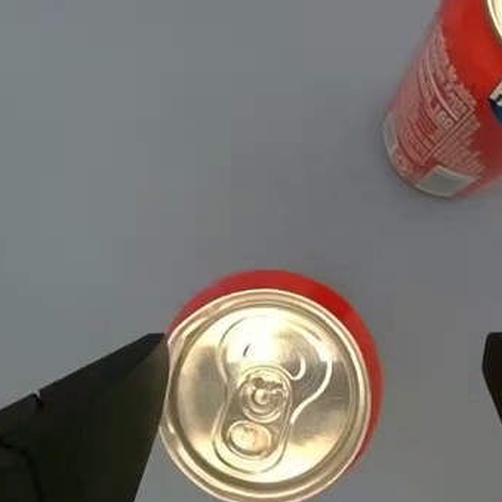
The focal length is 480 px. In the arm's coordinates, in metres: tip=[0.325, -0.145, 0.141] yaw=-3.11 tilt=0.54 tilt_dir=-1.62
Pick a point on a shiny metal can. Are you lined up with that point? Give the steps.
Shiny metal can: at (276, 378)
Spot straight below the gripper: (320, 355)
Offset right in the picture ≈ -0.011 m
Offset up in the picture ≈ -0.006 m
Picture right, in the arm's axes = (cos(yaw), sin(yaw)) = (cos(-3.11), sin(-3.11)) = (-1.000, -0.032)
Picture up, in the arm's axes = (-sin(yaw), cos(yaw)) = (0.032, -1.000)
Move = offset right × picture right + offset up × picture up = -0.011 × (-1.000, -0.032) + (-0.006) × (0.032, -1.000) = (0.011, 0.006) m
Goal = tip + move = (0.325, -0.145) + (0.011, 0.006) = (0.336, -0.139) m
Distance to move = √(0.011² + 0.006²) = 0.013 m
Lined up (within 0.02 m)? 0.013 < 0.02, so yes
